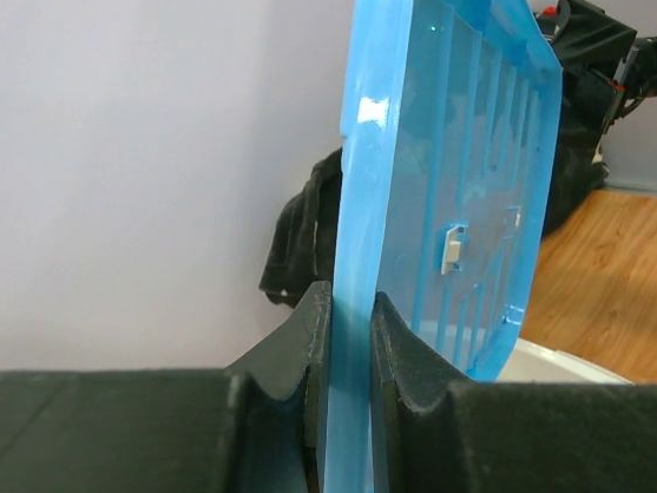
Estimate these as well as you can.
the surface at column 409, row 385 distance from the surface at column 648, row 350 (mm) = 650
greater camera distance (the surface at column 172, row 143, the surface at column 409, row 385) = surface at column 172, row 143
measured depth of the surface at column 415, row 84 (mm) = 168
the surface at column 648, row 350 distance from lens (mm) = 572
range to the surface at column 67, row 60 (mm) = 504
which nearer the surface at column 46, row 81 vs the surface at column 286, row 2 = surface at column 46, row 81
